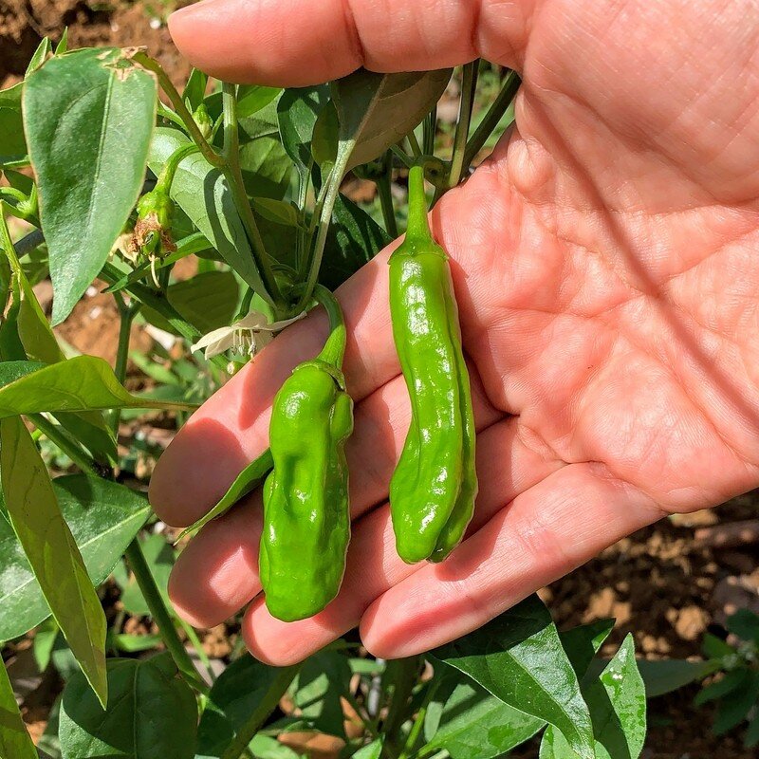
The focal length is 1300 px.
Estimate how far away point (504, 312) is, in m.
0.304
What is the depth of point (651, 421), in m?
0.300
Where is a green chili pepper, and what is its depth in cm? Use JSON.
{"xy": [433, 397], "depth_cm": 28.5}
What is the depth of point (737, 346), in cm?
29.6
